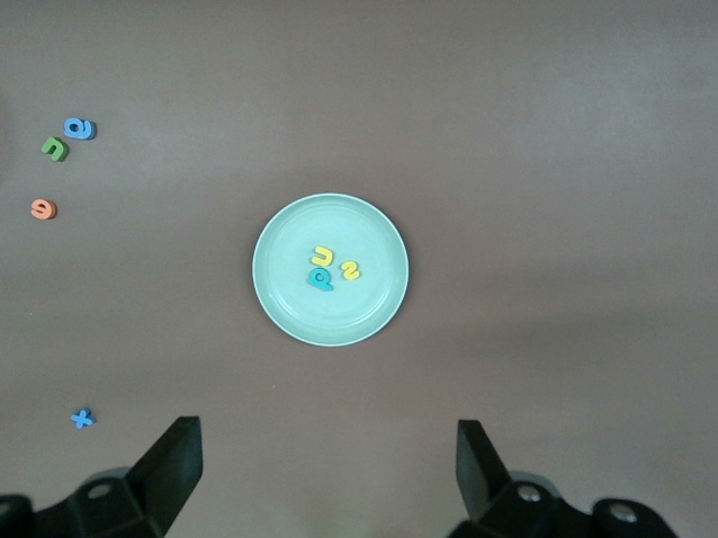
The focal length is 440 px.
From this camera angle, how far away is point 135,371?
0.610 metres

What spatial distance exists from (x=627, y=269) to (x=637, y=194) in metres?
0.100

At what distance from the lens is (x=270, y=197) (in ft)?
1.848

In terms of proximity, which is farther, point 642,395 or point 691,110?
point 642,395

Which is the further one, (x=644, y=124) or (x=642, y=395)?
(x=642, y=395)

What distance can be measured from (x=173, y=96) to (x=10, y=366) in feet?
1.452

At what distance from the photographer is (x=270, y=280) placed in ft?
1.868

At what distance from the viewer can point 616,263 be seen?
575 mm

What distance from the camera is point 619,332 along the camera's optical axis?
592 mm

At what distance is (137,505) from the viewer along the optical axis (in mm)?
108

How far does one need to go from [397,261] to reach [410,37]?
27.4cm

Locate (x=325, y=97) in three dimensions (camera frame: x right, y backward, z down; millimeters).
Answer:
(-41, -540, -213)

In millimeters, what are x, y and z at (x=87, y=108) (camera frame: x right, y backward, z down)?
(-341, -545, -201)

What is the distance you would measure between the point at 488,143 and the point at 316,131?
0.218 meters

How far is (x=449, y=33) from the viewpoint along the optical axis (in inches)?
20.66

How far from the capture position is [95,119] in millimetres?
547

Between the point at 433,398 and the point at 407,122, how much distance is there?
376 millimetres

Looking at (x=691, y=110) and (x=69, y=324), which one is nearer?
(x=691, y=110)

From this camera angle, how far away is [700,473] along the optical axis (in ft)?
2.066

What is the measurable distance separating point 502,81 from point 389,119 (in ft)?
0.479

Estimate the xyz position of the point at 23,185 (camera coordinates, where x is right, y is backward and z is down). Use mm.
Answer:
(-436, -563, -109)
